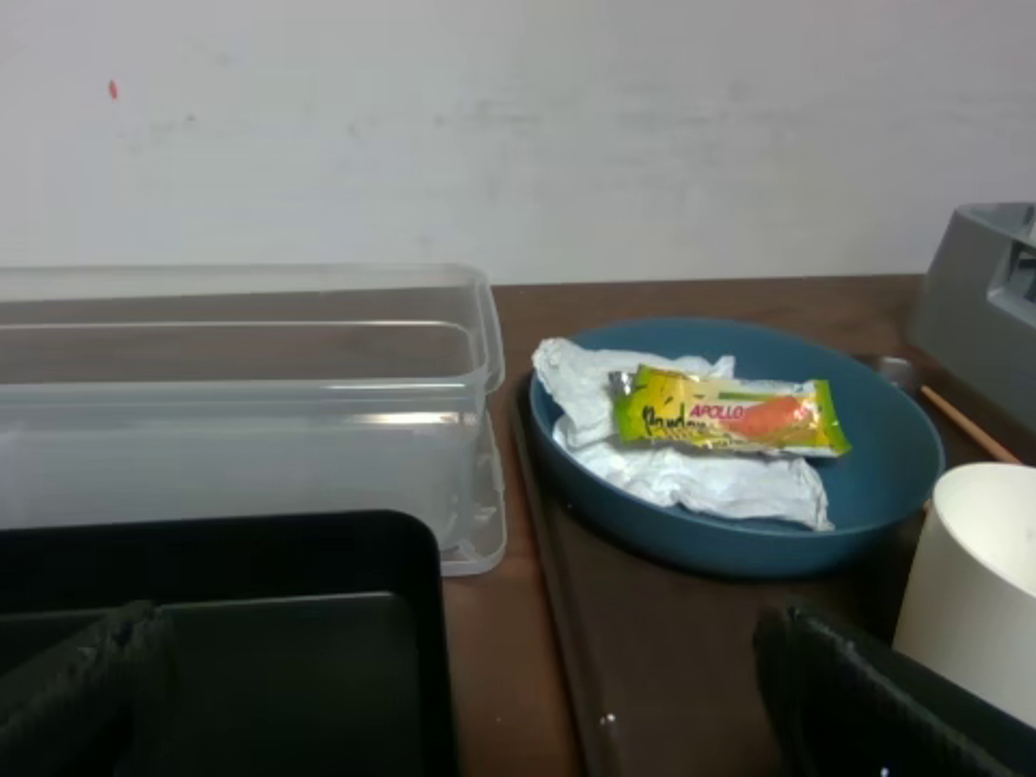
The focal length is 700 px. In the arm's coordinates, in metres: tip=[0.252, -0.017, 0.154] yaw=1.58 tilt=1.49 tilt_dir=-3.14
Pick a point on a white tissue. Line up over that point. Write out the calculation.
White tissue: at (728, 486)
Where the gripper would land: below the image
Gap right in the image ≈ 0.144 m
Gap up in the image ≈ 0.224 m
Image right, in the arm's axes = (cos(yaw), sin(yaw)) = (cos(1.58), sin(1.58)) = (-0.009, 1.000)
Image up, in the arm's axes = (-sin(yaw), cos(yaw)) = (-1.000, -0.009)
Move = gap right × image right + gap up × image up = 0.144 × (-0.009, 1.000) + 0.224 × (-1.000, -0.009) = (-0.225, 0.142) m
New position = tip + move = (0.252, -0.017) + (-0.225, 0.142) = (0.027, 0.125) m
Distance to move = √((-0.225)² + 0.142²) = 0.266 m
Lined up before moving (within 0.02 m)? 0.266 ≥ 0.02, so no
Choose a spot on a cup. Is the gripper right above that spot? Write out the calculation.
Cup: at (1026, 596)
Where the gripper would land: below the image
Gap right in the image ≈ 0.172 m
Gap up in the image ≈ 0.082 m
Image right, in the arm's axes = (cos(yaw), sin(yaw)) = (cos(1.58), sin(1.58)) = (-0.009, 1.000)
Image up, in the arm's axes = (-sin(yaw), cos(yaw)) = (-1.000, -0.009)
Move = gap right × image right + gap up × image up = 0.172 × (-0.009, 1.000) + 0.082 × (-1.000, -0.009) = (-0.084, 0.171) m
New position = tip + move = (0.252, -0.017) + (-0.084, 0.171) = (0.168, 0.154) m
Distance to move = √((-0.084)² + 0.171²) = 0.191 m
Lined up (within 0.02 m)? 0.191 ≥ 0.02, so no
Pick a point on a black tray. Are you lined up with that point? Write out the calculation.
Black tray: at (296, 596)
Where the gripper would land: below the image
Gap right in the image ≈ -0.068 m
Gap up in the image ≈ 0.157 m
Image right, in the arm's axes = (cos(yaw), sin(yaw)) = (cos(1.58), sin(1.58)) = (-0.009, 1.000)
Image up, in the arm's axes = (-sin(yaw), cos(yaw)) = (-1.000, -0.009)
Move = gap right × image right + gap up × image up = -0.068 × (-0.009, 1.000) + 0.157 × (-1.000, -0.009) = (-0.156, -0.069) m
New position = tip + move = (0.252, -0.017) + (-0.156, -0.069) = (0.096, -0.086) m
Distance to move = √((-0.156)² + (-0.069)²) = 0.171 m
Lined up (within 0.02 m)? 0.171 ≥ 0.02, so no
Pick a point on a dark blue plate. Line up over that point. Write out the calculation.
Dark blue plate: at (881, 478)
Where the gripper would land: below the image
Gap right in the image ≈ 0.214 m
Gap up in the image ≈ 0.211 m
Image right, in the arm's axes = (cos(yaw), sin(yaw)) = (cos(1.58), sin(1.58)) = (-0.009, 1.000)
Image up, in the arm's axes = (-sin(yaw), cos(yaw)) = (-1.000, -0.009)
Move = gap right × image right + gap up × image up = 0.214 × (-0.009, 1.000) + 0.211 × (-1.000, -0.009) = (-0.213, 0.212) m
New position = tip + move = (0.252, -0.017) + (-0.213, 0.212) = (0.039, 0.195) m
Distance to move = √((-0.213)² + 0.212²) = 0.301 m
Lined up before moving (within 0.02 m)? 0.301 ≥ 0.02, so no
